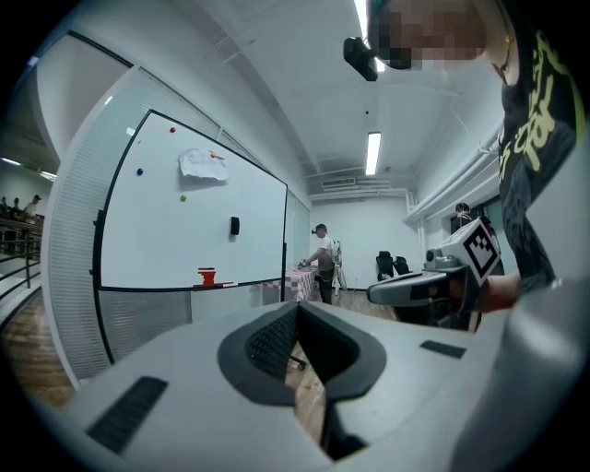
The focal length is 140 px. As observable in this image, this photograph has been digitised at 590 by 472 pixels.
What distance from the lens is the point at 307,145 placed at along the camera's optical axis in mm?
3029

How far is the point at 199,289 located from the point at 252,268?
14.79 inches

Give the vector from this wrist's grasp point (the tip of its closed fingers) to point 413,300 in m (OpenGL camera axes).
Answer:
(0.136, -0.026, -0.019)

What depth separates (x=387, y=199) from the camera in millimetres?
3962

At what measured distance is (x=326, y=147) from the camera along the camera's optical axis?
10.085ft

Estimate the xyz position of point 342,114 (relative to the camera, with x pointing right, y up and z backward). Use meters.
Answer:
(0.924, 2.330, -2.097)

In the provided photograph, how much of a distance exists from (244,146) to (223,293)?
6.125 ft

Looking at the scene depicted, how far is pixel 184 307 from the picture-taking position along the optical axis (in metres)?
0.90

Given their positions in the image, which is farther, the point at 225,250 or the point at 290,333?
the point at 225,250

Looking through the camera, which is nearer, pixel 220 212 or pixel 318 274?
pixel 220 212

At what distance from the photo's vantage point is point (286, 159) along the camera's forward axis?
2.93 meters

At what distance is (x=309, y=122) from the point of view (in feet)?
7.72

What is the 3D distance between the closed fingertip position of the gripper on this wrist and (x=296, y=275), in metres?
1.77

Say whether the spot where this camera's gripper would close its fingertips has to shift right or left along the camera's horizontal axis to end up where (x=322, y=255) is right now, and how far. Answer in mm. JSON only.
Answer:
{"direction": "right", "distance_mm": 456}

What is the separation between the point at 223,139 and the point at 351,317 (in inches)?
76.74

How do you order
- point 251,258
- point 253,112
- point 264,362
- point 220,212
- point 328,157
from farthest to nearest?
1. point 328,157
2. point 253,112
3. point 251,258
4. point 220,212
5. point 264,362

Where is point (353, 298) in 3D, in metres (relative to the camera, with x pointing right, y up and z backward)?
(1.457, -1.562, -3.106)

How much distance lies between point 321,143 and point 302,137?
18.62 inches

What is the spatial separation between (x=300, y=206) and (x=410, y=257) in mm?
3649

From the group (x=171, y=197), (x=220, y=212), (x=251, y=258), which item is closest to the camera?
(x=171, y=197)

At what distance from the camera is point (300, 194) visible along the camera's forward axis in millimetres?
3785

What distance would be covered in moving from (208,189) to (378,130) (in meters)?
3.35

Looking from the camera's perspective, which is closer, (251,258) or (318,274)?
(251,258)

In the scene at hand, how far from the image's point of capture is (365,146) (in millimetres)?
2835

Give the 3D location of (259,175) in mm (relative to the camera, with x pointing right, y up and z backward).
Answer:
(-280, 478, -1041)

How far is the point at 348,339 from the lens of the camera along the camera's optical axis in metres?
0.06

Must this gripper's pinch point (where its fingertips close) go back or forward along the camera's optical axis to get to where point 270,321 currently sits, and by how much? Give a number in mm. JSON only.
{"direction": "back", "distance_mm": 34}
